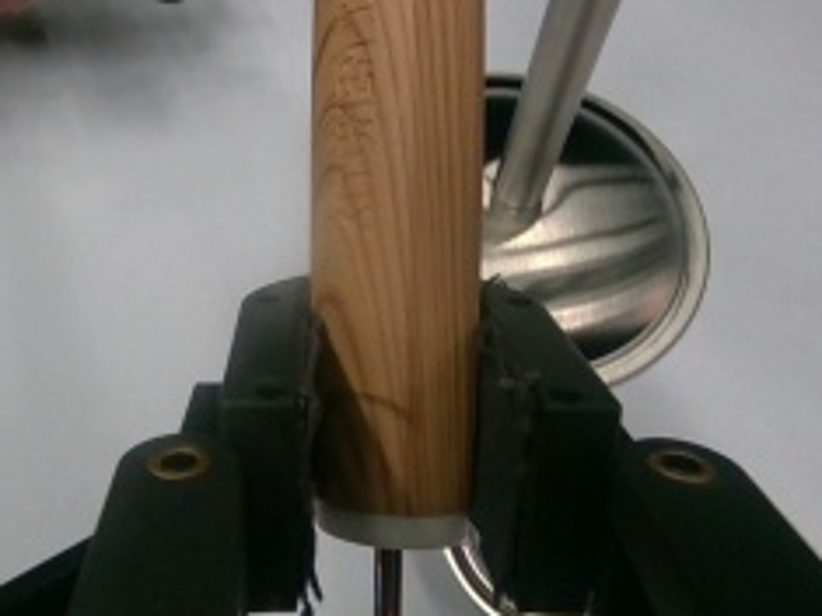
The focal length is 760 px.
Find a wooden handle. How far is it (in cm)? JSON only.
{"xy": [397, 96], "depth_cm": 9.3}
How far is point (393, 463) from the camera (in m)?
0.09
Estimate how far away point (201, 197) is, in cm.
30.5
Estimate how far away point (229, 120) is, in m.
0.32
